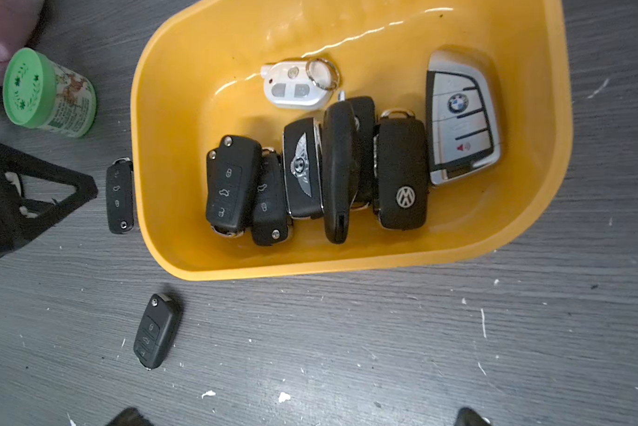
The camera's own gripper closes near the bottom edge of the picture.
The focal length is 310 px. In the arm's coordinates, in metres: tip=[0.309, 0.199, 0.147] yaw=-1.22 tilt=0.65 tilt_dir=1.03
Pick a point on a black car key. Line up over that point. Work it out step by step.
Black car key: pixel (234, 160)
Going straight down, the gripper lands at: (392, 326)
Error right in the picture ≈ -0.104 m
Error up in the picture ≈ 0.108 m
Picture right, in the arm's axes = (cos(yaw), sin(yaw)) = (cos(-1.22), sin(-1.22)) = (0.344, -0.939)
Picture up, in the arm's axes = (-sin(yaw), cos(yaw)) = (0.939, 0.344)
Move = error right × picture right + error up × picture up = -0.104 × (0.344, -0.939) + 0.108 × (0.939, 0.344) = (0.066, 0.135) m
New position = tip + move = (0.309, 0.199) + (0.066, 0.135) = (0.375, 0.334) m
Distance to move = √(0.066² + 0.135²) = 0.150 m
Lined up before moving (within 0.02 m)? 0.150 ≥ 0.02, so no
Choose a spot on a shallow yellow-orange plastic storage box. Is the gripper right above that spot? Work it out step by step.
Shallow yellow-orange plastic storage box: pixel (371, 14)
Going straight down, the gripper lands at: (392, 326)
Error right in the picture ≈ -0.008 m
Error up in the picture ≈ 0.188 m
Picture right, in the arm's axes = (cos(yaw), sin(yaw)) = (cos(-1.22), sin(-1.22)) = (0.344, -0.939)
Picture up, in the arm's axes = (-sin(yaw), cos(yaw)) = (0.939, 0.344)
Move = error right × picture right + error up × picture up = -0.008 × (0.344, -0.939) + 0.188 × (0.939, 0.344) = (0.174, 0.072) m
New position = tip + move = (0.309, 0.199) + (0.174, 0.072) = (0.483, 0.271) m
Distance to move = √(0.174² + 0.072²) = 0.188 m
Lined up (within 0.02 m)? 0.188 ≥ 0.02, so no
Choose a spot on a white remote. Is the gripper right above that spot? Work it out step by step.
White remote: pixel (303, 80)
Going straight down, the gripper lands at: (392, 326)
Error right in the picture ≈ -0.059 m
Error up in the picture ≈ 0.162 m
Picture right, in the arm's axes = (cos(yaw), sin(yaw)) = (cos(-1.22), sin(-1.22)) = (0.344, -0.939)
Picture up, in the arm's axes = (-sin(yaw), cos(yaw)) = (0.939, 0.344)
Move = error right × picture right + error up × picture up = -0.059 × (0.344, -0.939) + 0.162 × (0.939, 0.344) = (0.132, 0.111) m
New position = tip + move = (0.309, 0.199) + (0.132, 0.111) = (0.441, 0.310) m
Distance to move = √(0.132² + 0.111²) = 0.172 m
Lined up (within 0.02 m)? 0.172 ≥ 0.02, so no
